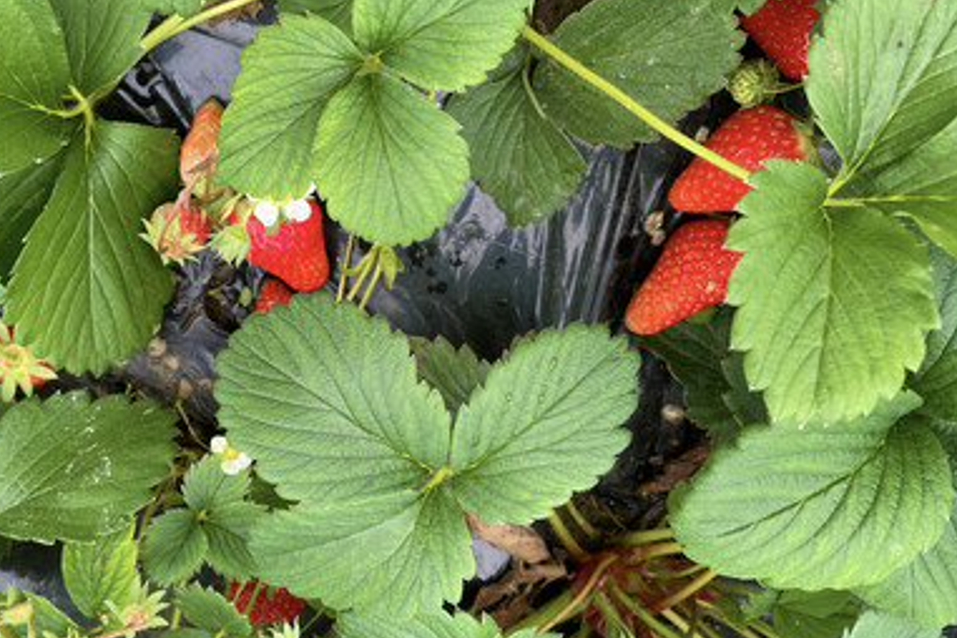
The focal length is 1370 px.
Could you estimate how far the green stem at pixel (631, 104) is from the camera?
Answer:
The depth is 31.9 cm.
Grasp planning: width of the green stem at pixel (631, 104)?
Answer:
Somewhere near 0.3 cm.
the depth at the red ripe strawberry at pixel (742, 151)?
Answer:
About 36.3 cm from the camera.
